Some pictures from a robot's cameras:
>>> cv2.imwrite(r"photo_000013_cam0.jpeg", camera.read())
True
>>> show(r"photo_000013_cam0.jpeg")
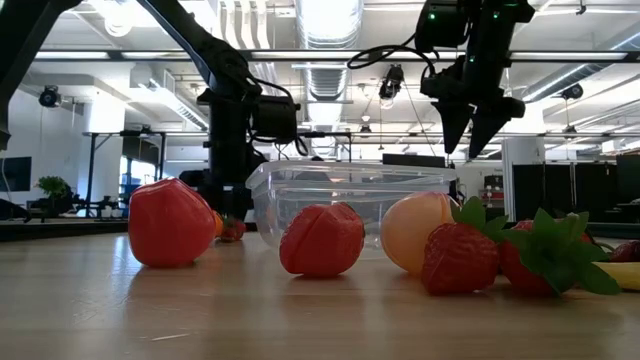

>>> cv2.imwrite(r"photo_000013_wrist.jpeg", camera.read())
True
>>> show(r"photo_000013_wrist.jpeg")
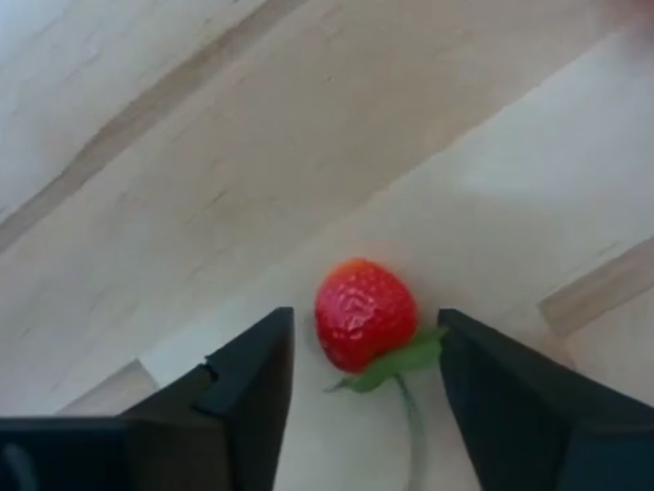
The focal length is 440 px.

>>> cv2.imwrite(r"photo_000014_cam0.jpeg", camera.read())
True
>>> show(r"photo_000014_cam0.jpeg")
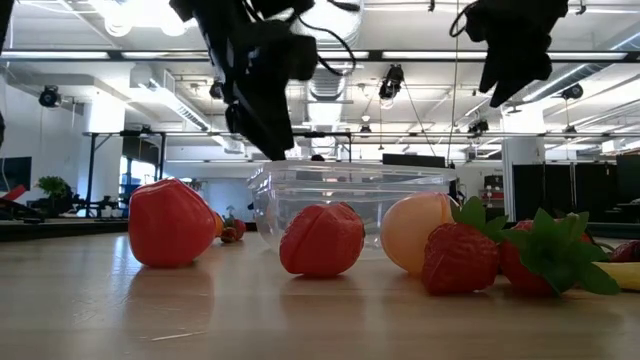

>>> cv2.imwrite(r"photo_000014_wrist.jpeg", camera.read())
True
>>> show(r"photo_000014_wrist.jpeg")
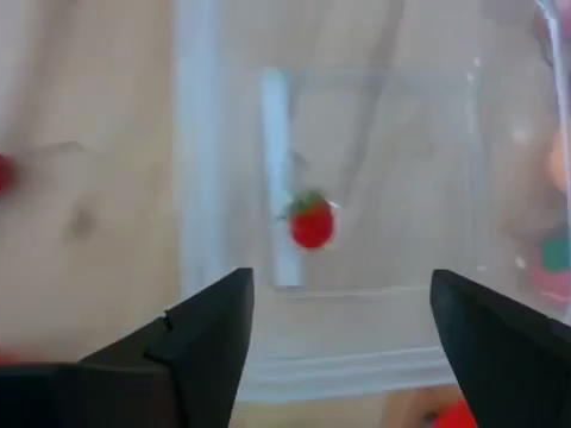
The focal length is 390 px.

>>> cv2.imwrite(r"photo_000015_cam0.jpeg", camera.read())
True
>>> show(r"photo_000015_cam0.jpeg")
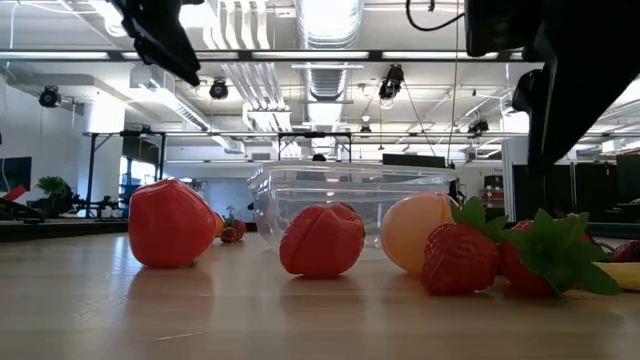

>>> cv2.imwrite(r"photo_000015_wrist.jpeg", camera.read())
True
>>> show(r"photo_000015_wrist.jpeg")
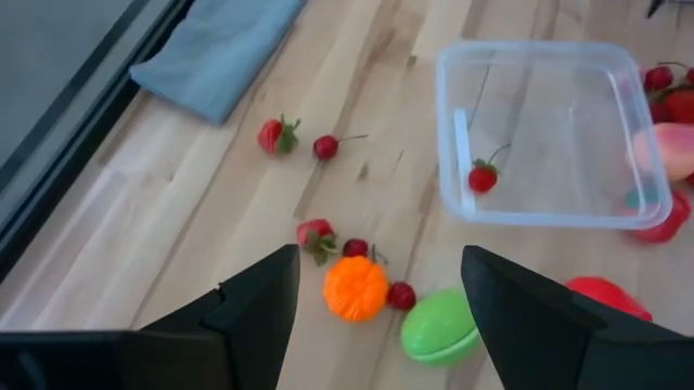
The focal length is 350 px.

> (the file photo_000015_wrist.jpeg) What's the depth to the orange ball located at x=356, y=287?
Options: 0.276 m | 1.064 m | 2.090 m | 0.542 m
0.276 m
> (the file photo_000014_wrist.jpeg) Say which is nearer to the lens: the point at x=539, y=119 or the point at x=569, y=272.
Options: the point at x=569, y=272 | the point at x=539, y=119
the point at x=569, y=272
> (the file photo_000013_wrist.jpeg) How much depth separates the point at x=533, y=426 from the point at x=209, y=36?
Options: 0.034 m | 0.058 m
0.034 m
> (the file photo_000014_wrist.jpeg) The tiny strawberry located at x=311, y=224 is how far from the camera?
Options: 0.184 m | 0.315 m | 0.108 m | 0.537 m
0.184 m
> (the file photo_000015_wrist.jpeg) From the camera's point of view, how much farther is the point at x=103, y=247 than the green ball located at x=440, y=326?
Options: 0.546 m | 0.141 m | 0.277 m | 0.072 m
0.072 m
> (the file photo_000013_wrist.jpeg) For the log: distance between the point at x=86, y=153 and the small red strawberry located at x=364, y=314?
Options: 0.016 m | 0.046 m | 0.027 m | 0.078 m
0.078 m
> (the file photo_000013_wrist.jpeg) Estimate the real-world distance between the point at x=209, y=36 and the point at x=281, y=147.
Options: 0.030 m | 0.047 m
0.030 m
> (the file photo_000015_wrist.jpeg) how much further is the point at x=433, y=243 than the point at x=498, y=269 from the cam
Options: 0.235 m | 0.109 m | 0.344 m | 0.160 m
0.235 m
